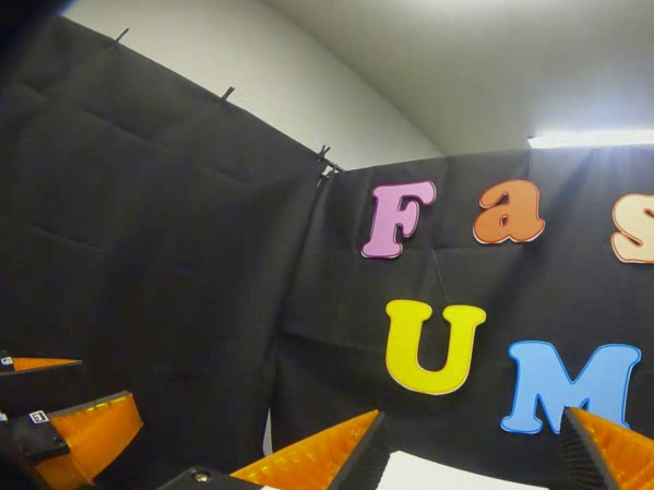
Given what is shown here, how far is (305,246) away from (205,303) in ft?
1.49

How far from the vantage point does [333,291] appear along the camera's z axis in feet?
4.01

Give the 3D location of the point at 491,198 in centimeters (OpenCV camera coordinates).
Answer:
(51.0, -17.7, 101.0)

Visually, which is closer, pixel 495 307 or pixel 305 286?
pixel 495 307

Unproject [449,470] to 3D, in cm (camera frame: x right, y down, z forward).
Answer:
(22.3, 59.0, 61.8)

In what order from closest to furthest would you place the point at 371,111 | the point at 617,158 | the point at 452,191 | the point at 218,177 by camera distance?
the point at 617,158 → the point at 452,191 → the point at 218,177 → the point at 371,111

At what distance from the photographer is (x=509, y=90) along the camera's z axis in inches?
92.17

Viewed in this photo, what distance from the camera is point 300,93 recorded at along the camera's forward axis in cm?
256.2

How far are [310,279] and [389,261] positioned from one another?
30.2cm

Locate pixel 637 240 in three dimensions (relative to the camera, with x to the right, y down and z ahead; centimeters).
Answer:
(78.5, -3.0, 64.4)

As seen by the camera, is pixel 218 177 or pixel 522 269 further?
pixel 218 177

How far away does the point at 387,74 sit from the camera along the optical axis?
2.75 m

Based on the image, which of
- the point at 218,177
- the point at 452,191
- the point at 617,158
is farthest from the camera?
the point at 218,177

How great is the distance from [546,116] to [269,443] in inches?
127.28

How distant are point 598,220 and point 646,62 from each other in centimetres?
206.4

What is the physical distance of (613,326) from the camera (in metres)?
0.60

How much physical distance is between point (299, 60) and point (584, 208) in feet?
8.40

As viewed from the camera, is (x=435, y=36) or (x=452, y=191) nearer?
(x=452, y=191)

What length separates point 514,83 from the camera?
2.25 metres

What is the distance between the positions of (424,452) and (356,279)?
676mm

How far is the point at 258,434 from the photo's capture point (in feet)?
3.67

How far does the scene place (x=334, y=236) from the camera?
4.325 ft

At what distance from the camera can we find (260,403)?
1.16 metres
